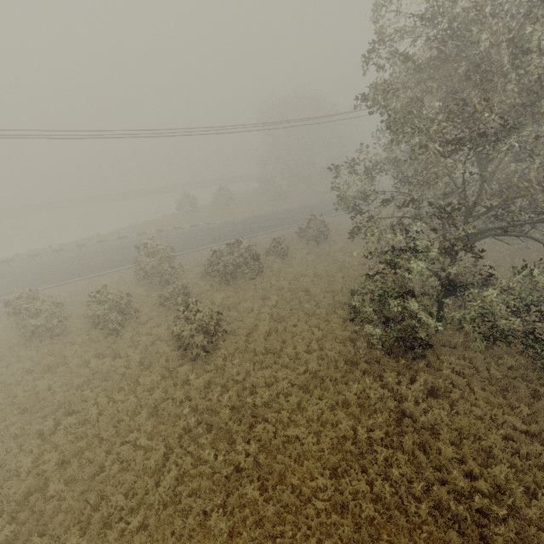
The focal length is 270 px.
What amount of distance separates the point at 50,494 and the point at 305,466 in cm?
891

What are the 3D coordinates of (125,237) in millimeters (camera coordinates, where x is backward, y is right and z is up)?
(-30406, -16391, 3848)

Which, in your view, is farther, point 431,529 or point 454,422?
point 454,422

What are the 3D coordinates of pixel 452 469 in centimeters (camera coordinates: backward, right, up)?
(-882, 586, -641)

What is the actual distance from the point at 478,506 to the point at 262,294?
13.9 meters

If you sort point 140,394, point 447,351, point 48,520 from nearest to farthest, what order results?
point 48,520 → point 140,394 → point 447,351

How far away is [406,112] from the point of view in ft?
29.5

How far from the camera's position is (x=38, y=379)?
14.1 meters

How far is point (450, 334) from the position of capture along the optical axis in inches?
573

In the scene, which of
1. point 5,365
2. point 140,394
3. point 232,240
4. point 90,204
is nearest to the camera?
point 140,394

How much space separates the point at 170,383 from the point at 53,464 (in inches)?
186

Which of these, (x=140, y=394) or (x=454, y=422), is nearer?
(x=454, y=422)

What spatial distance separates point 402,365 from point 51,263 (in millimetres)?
31404

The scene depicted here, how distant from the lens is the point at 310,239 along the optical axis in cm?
2805

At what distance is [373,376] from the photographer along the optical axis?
1287 cm

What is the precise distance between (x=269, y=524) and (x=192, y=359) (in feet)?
25.0

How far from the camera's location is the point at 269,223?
3312 cm

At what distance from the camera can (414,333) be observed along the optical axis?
12555mm

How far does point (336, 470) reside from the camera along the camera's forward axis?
31.2 feet

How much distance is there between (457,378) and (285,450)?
8.10 metres

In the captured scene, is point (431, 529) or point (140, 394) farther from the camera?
point (140, 394)
